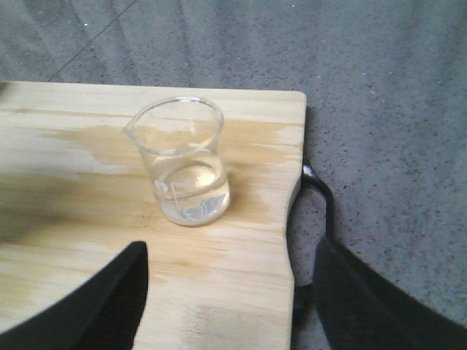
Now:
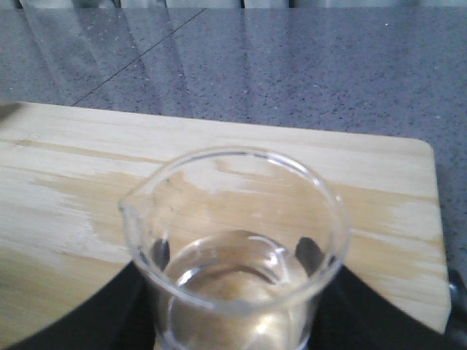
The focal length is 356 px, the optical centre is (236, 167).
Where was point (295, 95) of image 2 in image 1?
[224, 66]
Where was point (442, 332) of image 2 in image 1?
[294, 184]
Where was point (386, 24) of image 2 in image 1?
[293, 6]
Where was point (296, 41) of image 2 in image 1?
[224, 22]
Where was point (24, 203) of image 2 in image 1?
[39, 148]
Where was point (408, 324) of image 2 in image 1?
on the gripper
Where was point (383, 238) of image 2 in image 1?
[271, 146]
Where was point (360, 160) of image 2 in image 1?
[262, 106]
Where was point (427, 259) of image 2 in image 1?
[292, 153]
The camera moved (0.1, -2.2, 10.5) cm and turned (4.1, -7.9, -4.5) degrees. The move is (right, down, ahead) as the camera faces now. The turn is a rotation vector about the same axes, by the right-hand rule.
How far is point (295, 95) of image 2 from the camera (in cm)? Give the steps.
In image 1: (224, 66)
Lens distortion: small
Corrected for the turn = (224, 66) rotated by (-4.1, 7.9, 4.5) degrees = (280, 94)
Disparity in x = 280 - 295 = -15 px
Pixels from centre = 280 - 236 = 44 px
Depth = (focal length * move right - pixels from centre * move ahead) / disparity = (356 * 0.1 - 44 * 10.5) / (-15) = (35.6 - 462) / (-15) = -426.4 / (-15) = 28.4 cm
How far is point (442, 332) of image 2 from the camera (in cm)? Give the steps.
In image 1: (294, 184)
Lens distortion: small
Corrected for the turn = (294, 184) rotated by (-4.1, 7.9, 4.5) degrees = (344, 217)
Disparity in y = 217 - 332 = -115 px
Pixels from centre = 217 - 167 = 50 px
Depth = (focal length * move down - pixels from centre * move ahead) / disparity = (356 * (-2.2) - 50 * 10.5) / (-115) = (-783.2 - 525) / (-115) = -1308.2 / (-115) = 11.4 cm
